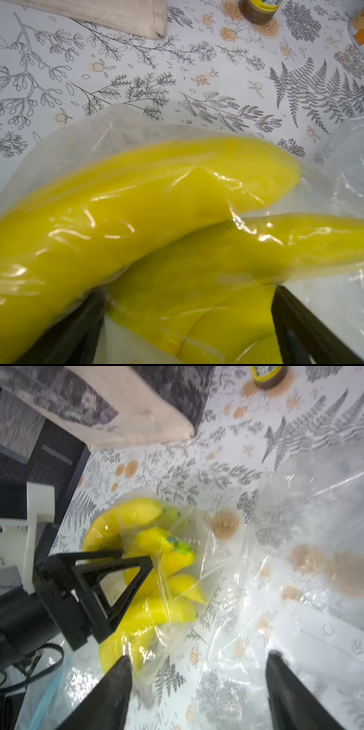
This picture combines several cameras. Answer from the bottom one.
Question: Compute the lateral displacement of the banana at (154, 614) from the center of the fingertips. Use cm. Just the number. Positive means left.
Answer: 5

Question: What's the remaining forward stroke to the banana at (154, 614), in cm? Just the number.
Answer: 11

